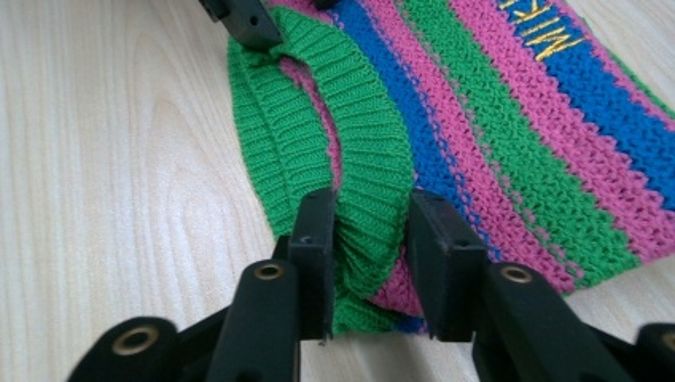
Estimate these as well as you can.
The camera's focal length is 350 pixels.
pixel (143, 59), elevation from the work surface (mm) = 0
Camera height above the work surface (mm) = 117
